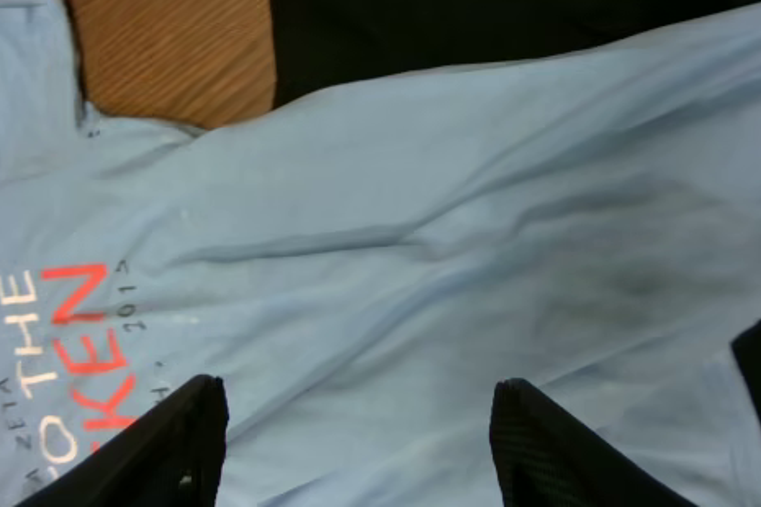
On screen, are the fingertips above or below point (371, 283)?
below
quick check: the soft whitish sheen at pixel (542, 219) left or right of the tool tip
right
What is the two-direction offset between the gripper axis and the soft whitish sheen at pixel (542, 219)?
right by 3.9 inches, then down by 2.1 inches
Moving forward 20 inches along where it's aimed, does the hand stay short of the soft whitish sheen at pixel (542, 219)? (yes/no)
no
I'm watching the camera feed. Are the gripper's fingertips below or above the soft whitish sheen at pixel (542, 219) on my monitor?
below
